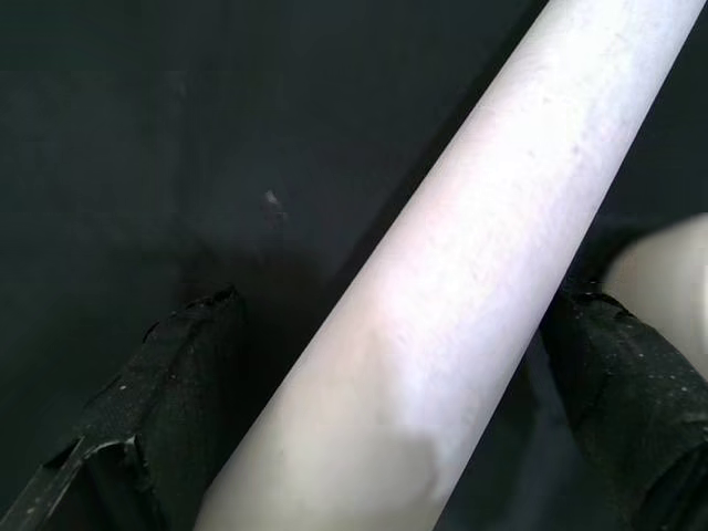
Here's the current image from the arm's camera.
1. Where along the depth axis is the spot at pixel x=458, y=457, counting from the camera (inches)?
3.1
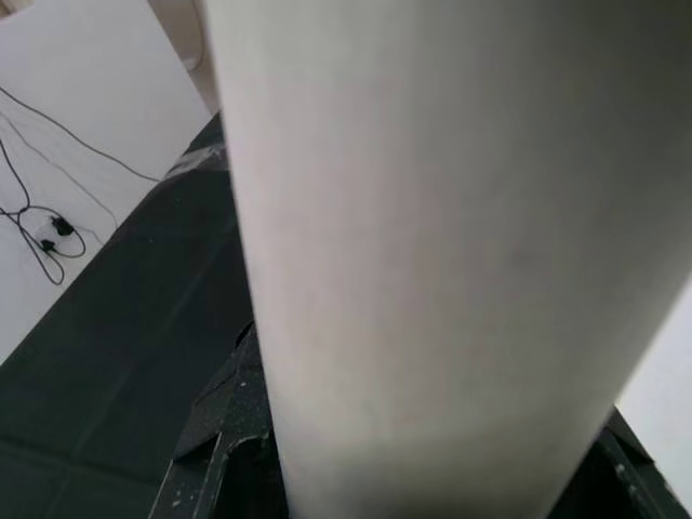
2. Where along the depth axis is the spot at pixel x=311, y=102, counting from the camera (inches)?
1.6
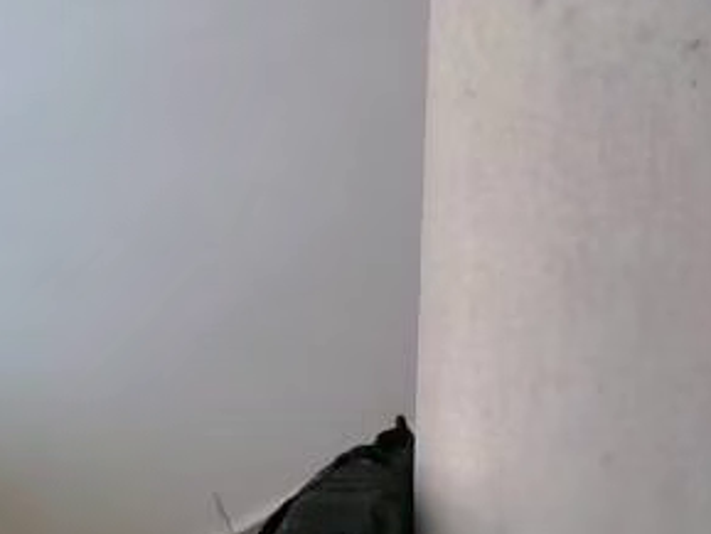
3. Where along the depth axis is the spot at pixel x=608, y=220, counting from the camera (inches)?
2.9
